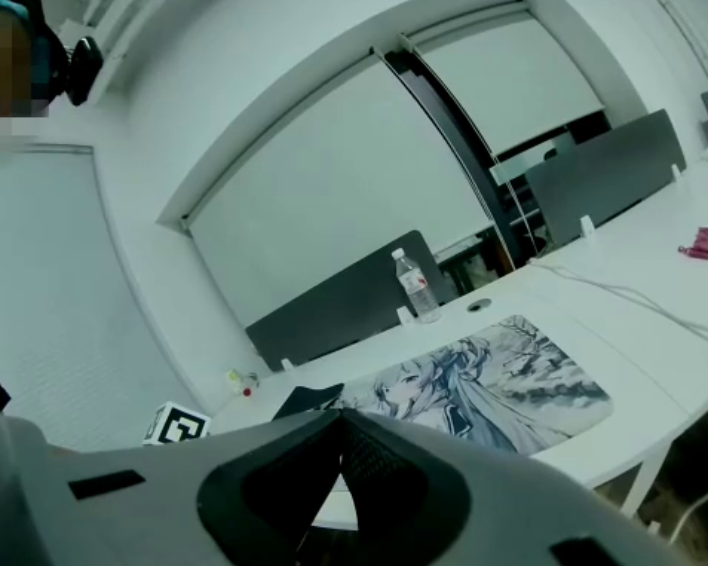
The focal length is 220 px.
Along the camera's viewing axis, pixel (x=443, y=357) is 43.3 cm out.
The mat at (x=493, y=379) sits 29.8 cm from the camera.
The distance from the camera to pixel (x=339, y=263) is 92.1 cm.
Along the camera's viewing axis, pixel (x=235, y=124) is 76.8 cm out.
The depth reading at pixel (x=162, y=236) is 96.1 cm.
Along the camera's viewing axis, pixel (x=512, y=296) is 48.9 cm out.
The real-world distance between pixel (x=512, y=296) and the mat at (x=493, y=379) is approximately 28.3 cm.
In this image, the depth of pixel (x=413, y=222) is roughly 82.3 cm.
